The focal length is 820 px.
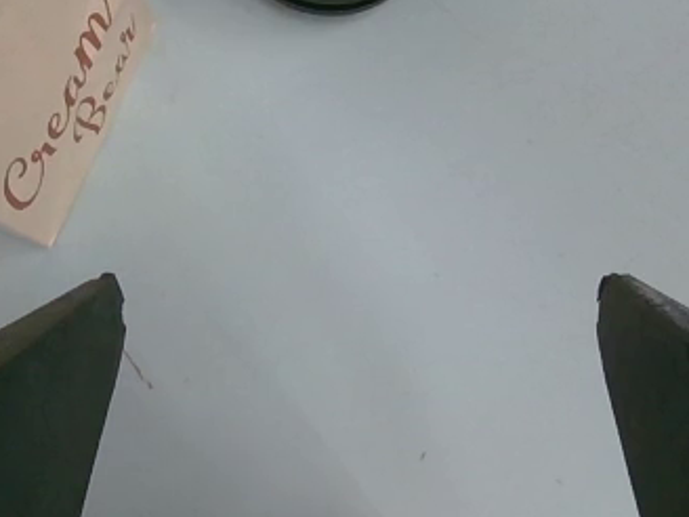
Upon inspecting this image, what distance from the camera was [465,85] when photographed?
1.172 feet

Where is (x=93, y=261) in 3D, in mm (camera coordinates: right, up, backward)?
(-104, -1, -345)

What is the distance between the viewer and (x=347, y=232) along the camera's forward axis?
1.139 ft

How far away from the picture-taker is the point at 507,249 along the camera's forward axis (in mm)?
346

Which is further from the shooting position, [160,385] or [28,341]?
[160,385]

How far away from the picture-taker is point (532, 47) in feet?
1.181

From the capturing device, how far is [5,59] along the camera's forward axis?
252 millimetres

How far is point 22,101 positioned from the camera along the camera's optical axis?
27.2 centimetres

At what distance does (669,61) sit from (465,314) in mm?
147

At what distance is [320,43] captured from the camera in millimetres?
360

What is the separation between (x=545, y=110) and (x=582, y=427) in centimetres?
13.5

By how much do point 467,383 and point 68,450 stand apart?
0.232m

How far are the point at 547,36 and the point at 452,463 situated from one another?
0.621 ft

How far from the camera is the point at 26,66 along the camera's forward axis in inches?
10.46

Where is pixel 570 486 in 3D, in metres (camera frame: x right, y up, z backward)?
(0.091, -0.091, -0.332)

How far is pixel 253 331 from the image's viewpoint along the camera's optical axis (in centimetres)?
34.1

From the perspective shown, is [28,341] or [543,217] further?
[543,217]

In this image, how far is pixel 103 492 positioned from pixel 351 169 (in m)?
0.164

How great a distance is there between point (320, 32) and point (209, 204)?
92 mm

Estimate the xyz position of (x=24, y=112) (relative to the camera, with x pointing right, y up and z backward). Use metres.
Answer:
(-0.108, 0.049, -0.277)
